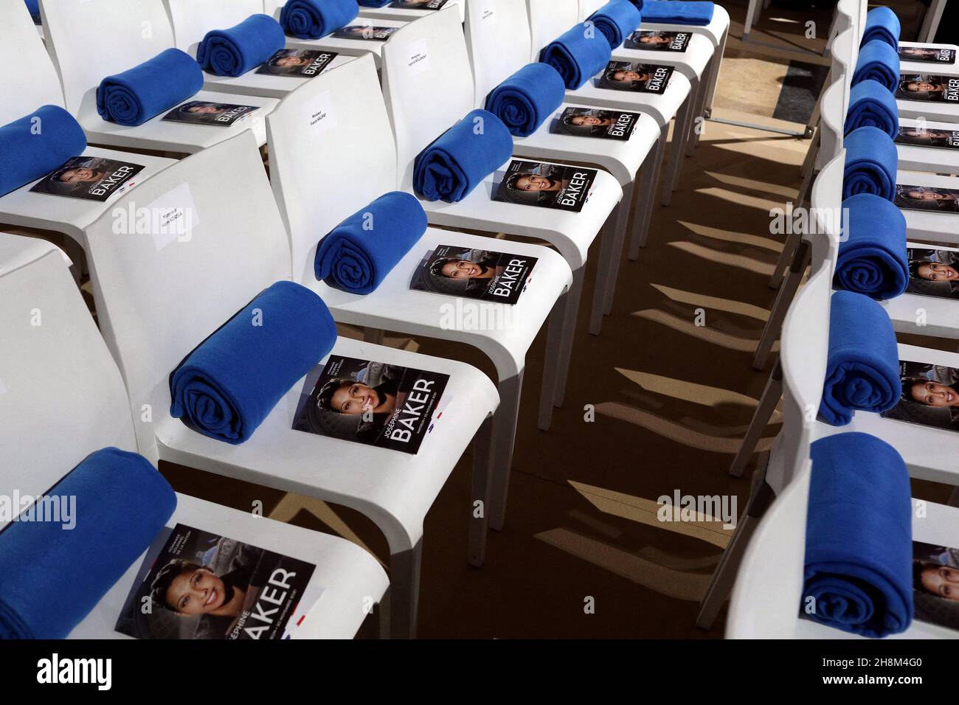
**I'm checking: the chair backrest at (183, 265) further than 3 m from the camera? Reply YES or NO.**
NO

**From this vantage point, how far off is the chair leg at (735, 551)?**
1.76 m

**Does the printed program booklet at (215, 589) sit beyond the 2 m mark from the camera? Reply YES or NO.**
NO

